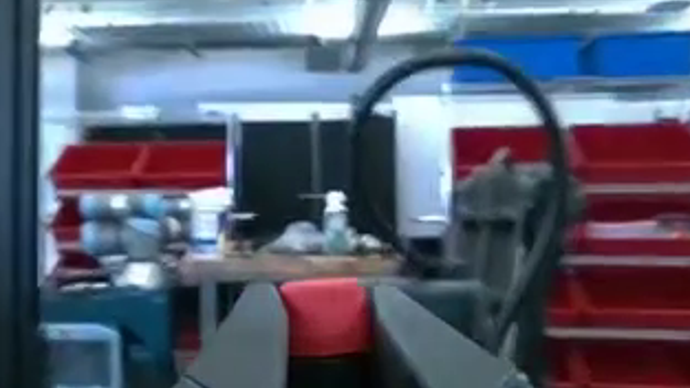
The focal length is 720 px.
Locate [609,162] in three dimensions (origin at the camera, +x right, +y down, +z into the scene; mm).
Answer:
(1220, -150, 3519)

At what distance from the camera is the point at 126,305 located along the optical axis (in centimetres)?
224.2

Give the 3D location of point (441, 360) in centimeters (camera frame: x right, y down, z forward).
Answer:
(1.1, 1.9, 8.2)

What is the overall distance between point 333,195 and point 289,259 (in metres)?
0.282

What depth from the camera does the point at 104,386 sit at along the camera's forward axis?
7.040 ft

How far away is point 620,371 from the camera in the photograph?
134.80 inches

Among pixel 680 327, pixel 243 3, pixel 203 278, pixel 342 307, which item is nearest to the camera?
pixel 342 307

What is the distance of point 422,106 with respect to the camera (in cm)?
389.8

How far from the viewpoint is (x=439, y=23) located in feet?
16.165

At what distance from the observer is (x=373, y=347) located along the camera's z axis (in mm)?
94

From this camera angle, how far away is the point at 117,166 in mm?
3824

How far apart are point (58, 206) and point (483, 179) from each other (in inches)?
141.39

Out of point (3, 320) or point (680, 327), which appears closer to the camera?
point (3, 320)

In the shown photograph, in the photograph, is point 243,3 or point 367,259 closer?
point 367,259

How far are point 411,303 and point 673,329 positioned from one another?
363.1 cm

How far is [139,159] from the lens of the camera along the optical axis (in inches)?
151.51

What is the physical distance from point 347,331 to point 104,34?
5.351 metres

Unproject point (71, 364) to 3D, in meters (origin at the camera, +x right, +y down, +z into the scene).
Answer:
(-0.859, 0.537, 2.147)

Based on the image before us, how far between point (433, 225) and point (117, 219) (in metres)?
1.889

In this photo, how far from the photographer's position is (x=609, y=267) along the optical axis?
3472mm

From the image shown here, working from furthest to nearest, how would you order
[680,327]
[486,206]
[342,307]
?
[680,327] > [486,206] > [342,307]

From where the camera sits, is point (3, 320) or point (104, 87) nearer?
point (3, 320)

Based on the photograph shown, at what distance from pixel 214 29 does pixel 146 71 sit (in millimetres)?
593
